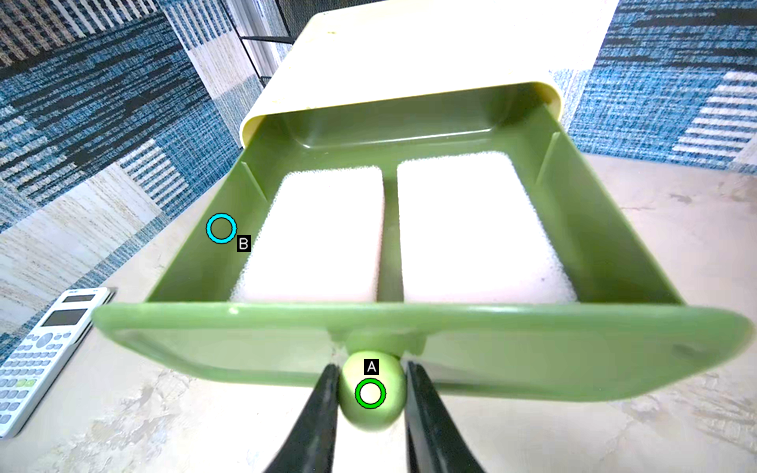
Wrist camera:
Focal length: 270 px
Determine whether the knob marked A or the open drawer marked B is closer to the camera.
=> The knob
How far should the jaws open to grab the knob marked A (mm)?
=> 21 millimeters
